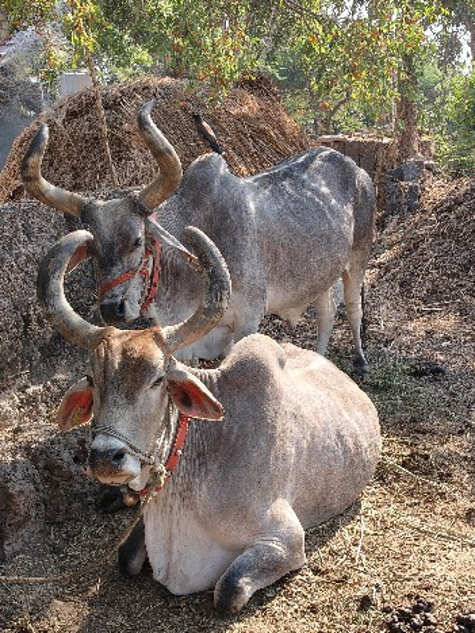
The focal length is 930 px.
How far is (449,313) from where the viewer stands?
30.2ft

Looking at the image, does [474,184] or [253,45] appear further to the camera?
[474,184]

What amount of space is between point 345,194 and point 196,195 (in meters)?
1.72

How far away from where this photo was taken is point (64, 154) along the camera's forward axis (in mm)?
8265

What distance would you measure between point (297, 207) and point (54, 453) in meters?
2.71

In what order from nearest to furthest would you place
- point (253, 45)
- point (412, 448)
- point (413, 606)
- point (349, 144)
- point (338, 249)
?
point (413, 606) → point (412, 448) → point (338, 249) → point (253, 45) → point (349, 144)

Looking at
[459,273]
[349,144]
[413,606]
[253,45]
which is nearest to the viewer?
[413,606]

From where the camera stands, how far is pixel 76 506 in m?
4.75

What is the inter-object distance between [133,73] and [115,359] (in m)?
13.8

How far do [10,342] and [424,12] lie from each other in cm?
386

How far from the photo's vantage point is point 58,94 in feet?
53.4

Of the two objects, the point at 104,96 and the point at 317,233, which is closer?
the point at 317,233

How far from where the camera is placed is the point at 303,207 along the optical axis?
21.6 ft

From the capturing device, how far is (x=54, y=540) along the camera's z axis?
180 inches

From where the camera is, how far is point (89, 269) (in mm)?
5875

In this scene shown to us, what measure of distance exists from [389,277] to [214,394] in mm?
6250

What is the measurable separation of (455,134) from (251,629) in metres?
15.0

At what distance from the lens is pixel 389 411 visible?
252 inches

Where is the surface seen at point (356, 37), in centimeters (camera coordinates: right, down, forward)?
(85, -200, 671)

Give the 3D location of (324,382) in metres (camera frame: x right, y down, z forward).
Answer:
(0.48, 0.36, 5.08)

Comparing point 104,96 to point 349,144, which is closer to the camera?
point 104,96

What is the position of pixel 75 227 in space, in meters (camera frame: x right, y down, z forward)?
(-0.96, -0.52, 5.48)

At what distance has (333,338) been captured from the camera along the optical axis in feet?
27.2
